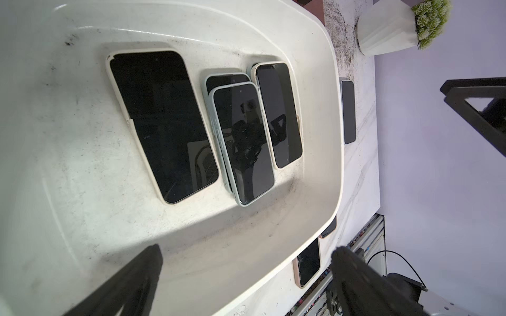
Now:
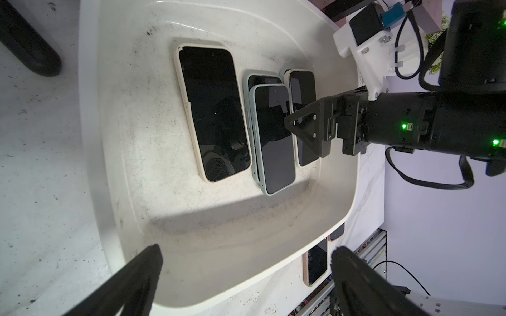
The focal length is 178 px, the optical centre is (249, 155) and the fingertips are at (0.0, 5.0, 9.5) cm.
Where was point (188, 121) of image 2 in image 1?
[135, 140]
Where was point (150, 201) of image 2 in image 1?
[98, 237]
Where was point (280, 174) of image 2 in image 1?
[257, 181]
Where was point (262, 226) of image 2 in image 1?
[239, 241]
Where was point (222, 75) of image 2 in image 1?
[172, 82]
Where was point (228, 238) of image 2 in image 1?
[199, 261]
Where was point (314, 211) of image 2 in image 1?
[298, 215]
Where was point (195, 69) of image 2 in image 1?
[134, 79]
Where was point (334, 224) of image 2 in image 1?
[321, 226]
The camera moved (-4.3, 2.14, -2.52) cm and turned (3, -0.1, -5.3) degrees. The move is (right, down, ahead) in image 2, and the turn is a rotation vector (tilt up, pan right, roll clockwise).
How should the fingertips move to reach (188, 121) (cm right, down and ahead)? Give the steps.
In image 1: (135, 140)
Lens distortion: small
Without the rotation = (135, 140) rotated by (-3, 0.1, 5.3) degrees = (137, 139)
Disparity in x = 137 - 188 = -51 px
Pixels from centre = 137 - 249 = -112 px
Depth = (focal length * move right - pixels from centre * move ahead) / disparity = (178 * (-4.3) - (-112) * (-2.52)) / (-51) = (-765.4 - 282.24) / (-51) = -1047.64 / (-51) = 20.5 cm
Right of the camera: about -7.0 cm
Down from the camera: about -3.7 cm
Offset = (right, down, depth) - fingertips = (-7.0, -3.7, 20.5) - (0.0, 5.0, 9.5) = (-7.0, -8.7, 11.0) cm
Between the fingers? no
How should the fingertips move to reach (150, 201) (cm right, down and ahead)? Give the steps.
In image 1: (98, 237)
Lens distortion: small
Without the rotation = (98, 237) rotated by (-3, 0.1, 5.3) degrees = (87, 234)
Disparity in x = 87 - 150 = -63 px
Pixels from centre = 87 - 249 = -162 px
Depth = (focal length * move right - pixels from centre * move ahead) / disparity = (178 * (-4.3) - (-162) * (-2.52)) / (-63) = (-765.4 - 408.24) / (-63) = -1173.64 / (-63) = 18.6 cm
Right of the camera: about -10.4 cm
Down from the camera: about 4.5 cm
Offset = (right, down, depth) - fingertips = (-10.4, 4.5, 18.6) - (0.0, 5.0, 9.5) = (-10.4, -0.5, 9.1) cm
Between the fingers? no
